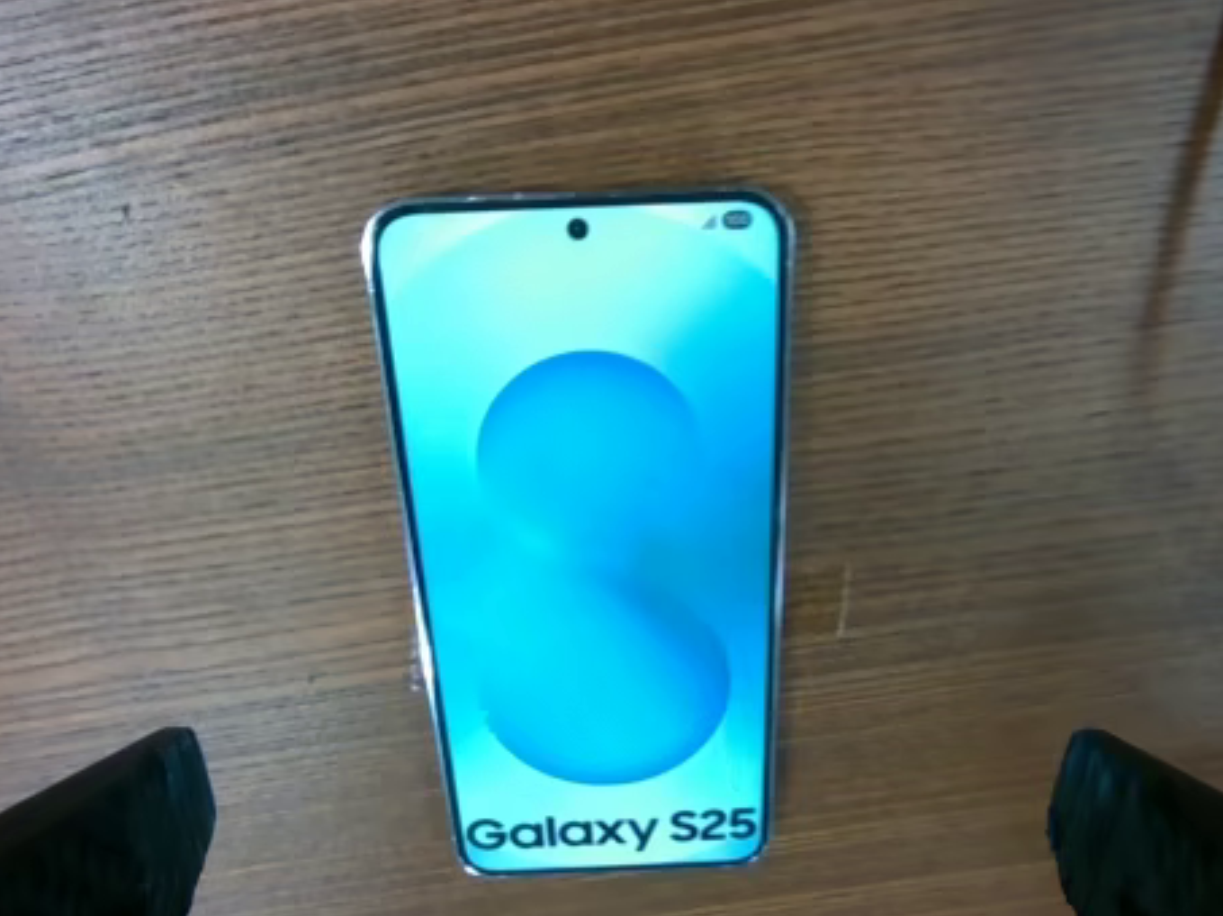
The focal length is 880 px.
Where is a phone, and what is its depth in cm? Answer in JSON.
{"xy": [581, 312], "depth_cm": 15.0}
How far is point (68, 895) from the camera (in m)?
0.07
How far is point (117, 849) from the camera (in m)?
0.08
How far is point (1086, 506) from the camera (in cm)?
18.0
